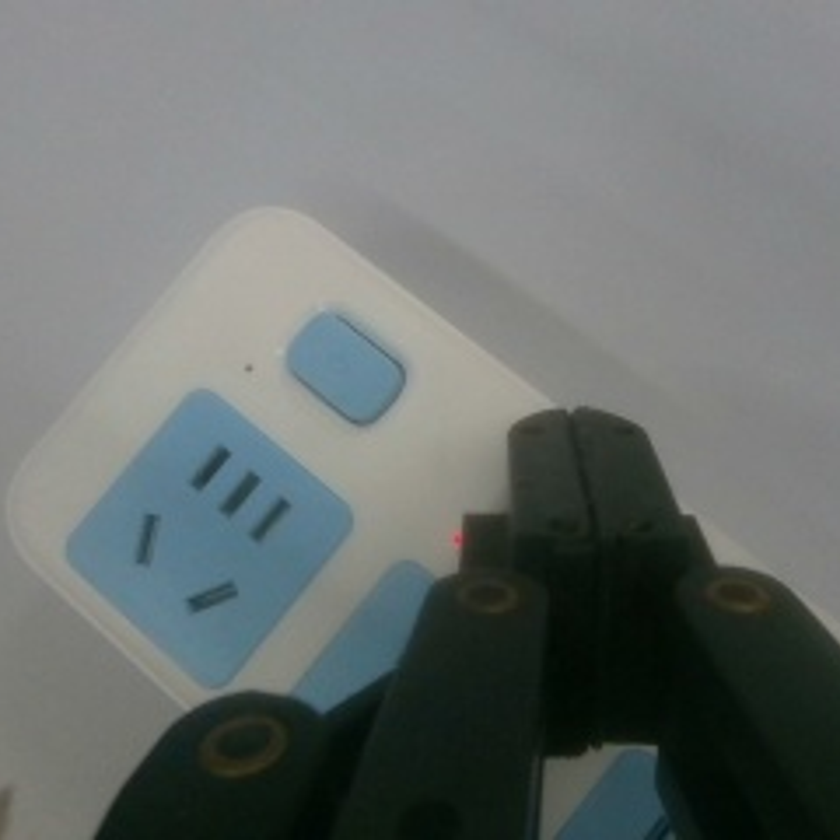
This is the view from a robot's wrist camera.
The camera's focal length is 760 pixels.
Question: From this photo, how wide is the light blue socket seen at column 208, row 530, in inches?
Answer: about 1.3 in

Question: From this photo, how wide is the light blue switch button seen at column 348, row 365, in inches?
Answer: about 0.5 in

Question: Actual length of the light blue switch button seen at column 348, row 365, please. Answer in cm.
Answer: about 1.8 cm

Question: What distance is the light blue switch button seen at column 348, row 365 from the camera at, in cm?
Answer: about 11.6 cm

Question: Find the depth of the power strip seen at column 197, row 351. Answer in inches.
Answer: about 4.7 in

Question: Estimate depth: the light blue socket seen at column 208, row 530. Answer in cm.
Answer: about 11.5 cm

